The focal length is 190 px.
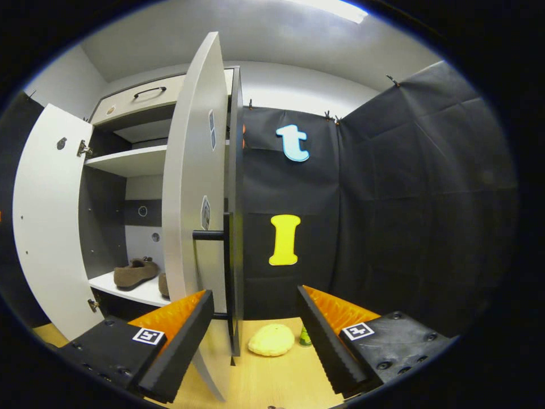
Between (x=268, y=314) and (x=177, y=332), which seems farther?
(x=268, y=314)

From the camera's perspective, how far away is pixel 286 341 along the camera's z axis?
18.45 inches

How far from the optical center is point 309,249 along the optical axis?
2.913 feet

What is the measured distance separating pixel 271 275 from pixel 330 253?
33.8cm

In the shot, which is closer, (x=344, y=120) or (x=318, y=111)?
(x=344, y=120)

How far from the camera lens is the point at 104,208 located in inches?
17.81

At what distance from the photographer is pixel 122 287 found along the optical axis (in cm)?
35.2

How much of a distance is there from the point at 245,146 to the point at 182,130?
0.834 metres

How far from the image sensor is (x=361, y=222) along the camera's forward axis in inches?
30.49

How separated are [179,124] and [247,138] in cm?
85.6

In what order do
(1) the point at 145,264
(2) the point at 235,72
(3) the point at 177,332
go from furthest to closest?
(1) the point at 145,264, (2) the point at 235,72, (3) the point at 177,332

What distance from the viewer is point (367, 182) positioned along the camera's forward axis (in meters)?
0.761

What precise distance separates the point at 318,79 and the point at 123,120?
1.461 metres

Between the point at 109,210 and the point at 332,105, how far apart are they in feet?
4.912

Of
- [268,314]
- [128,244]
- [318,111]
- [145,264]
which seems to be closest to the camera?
[145,264]

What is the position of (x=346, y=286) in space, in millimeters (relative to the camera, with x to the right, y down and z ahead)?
(393, 464, 782)

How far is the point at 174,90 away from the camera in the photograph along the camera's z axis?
0.380m

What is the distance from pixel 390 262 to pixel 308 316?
0.687m

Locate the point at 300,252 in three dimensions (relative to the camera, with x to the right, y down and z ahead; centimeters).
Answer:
(14.7, 27.3, 88.2)

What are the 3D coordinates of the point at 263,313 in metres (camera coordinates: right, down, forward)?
(-0.030, 0.680, 0.827)

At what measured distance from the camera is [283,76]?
3.627ft

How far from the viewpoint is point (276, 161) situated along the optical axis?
2.982ft

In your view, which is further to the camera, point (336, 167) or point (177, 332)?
point (336, 167)
